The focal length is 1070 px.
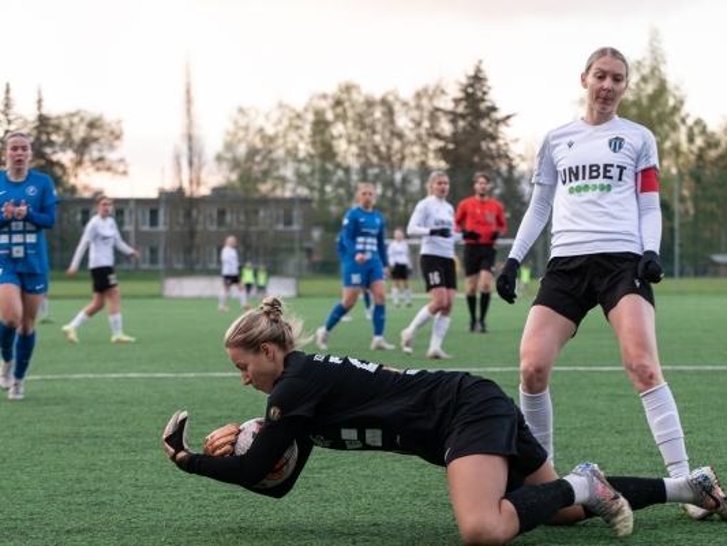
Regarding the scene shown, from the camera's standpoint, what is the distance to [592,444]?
6.30 meters

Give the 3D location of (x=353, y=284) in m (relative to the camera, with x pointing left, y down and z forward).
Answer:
(0.12, 0.15, 13.60)

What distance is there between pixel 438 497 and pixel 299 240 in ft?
107

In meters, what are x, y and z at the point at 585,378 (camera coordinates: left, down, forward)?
(-2.05, 0.98, 9.87)

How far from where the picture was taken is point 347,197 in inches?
1825

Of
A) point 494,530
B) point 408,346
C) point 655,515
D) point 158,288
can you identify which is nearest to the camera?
point 494,530

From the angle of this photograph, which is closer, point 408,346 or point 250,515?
point 250,515

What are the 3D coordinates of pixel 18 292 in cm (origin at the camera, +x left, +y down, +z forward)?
(278, 16, 862)

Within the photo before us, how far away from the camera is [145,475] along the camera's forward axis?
5544 mm

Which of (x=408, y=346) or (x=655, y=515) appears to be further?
(x=408, y=346)

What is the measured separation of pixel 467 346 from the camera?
14093 millimetres

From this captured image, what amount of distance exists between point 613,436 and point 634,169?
2107 millimetres

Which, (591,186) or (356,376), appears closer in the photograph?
(356,376)

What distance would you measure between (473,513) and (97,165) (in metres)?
71.8

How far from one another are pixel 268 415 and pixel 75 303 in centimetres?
2919

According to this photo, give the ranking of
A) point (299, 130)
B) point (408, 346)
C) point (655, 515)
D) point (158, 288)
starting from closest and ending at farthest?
point (655, 515) → point (408, 346) → point (158, 288) → point (299, 130)

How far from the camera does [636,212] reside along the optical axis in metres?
5.11

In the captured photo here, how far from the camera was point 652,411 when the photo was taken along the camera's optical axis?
476 centimetres

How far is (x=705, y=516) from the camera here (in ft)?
14.7

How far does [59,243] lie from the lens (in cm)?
3860

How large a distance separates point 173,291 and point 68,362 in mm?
25680

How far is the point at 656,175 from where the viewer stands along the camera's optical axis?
16.9 ft

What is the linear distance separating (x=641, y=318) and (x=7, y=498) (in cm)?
303
